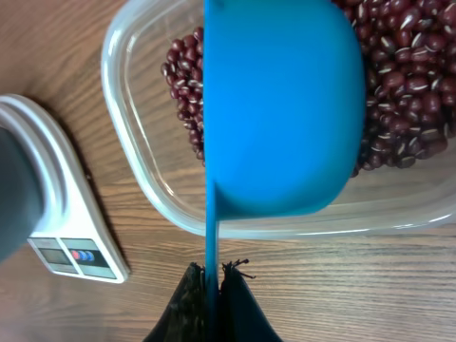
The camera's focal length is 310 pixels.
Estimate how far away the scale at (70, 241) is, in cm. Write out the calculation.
True span ≈ 21.6 cm
Edges: (5, 95), (89, 278)
Apparent span = √((89 − 5)² + (278 − 95)²) = 201 px
Distance from the camera = focal length × true span / apparent span = 310 × 21.6 / 201 = 33.3 cm
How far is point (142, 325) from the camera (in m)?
0.368
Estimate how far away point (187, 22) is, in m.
0.199
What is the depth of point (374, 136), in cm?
13.0
